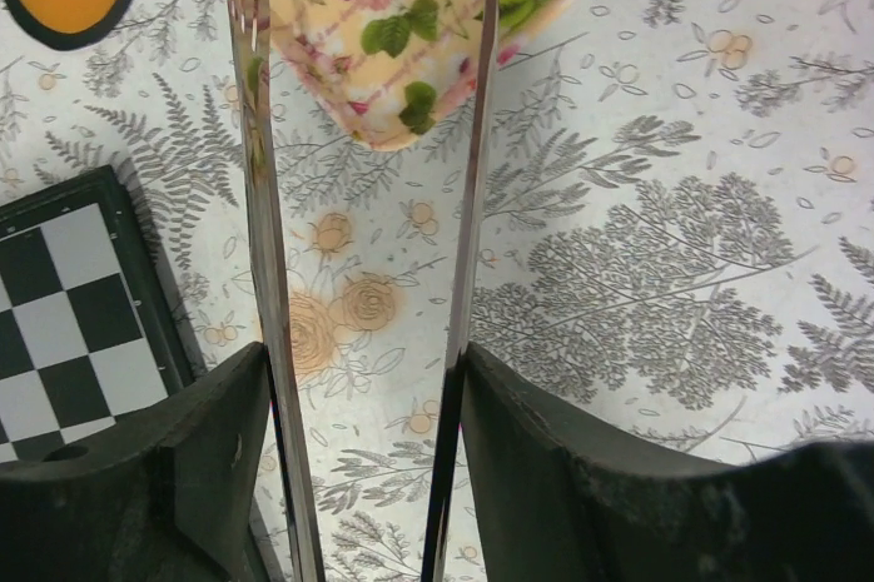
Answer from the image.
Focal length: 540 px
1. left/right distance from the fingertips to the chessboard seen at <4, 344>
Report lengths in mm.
196 mm left
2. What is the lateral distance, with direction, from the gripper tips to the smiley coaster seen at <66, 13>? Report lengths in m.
0.150 m left
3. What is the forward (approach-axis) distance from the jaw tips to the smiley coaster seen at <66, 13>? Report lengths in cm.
~19.8 cm
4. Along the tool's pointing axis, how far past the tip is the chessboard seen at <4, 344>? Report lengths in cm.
~8.1 cm
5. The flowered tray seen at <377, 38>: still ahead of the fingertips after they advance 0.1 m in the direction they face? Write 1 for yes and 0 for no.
1
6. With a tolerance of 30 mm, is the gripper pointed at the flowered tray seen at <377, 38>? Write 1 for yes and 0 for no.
1
